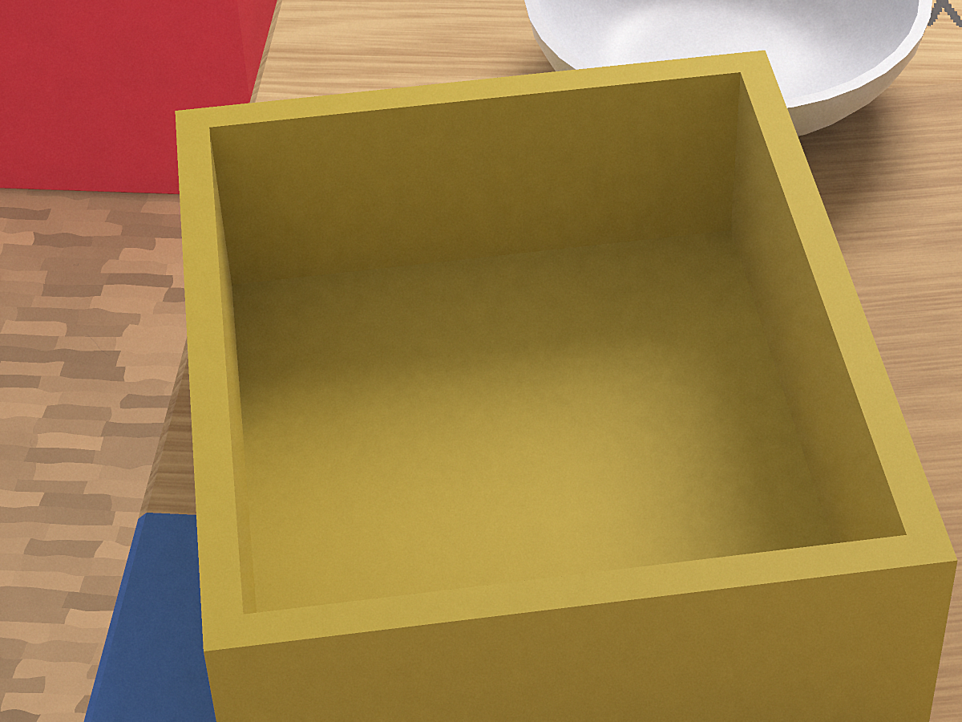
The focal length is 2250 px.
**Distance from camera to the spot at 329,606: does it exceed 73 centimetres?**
No.

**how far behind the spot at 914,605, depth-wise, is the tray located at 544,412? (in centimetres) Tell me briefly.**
Roughly 8.2 centimetres farther from the camera.

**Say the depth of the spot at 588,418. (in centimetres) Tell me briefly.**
I'd estimate 45.9 centimetres.

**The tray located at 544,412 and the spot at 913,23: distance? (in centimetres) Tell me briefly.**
Looks like 13.9 centimetres.

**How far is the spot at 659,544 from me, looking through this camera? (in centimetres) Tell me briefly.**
43.4 centimetres, roughly.

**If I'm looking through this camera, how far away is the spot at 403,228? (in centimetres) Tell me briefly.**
Depth: 48.8 centimetres.

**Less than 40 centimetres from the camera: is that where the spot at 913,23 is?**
No.

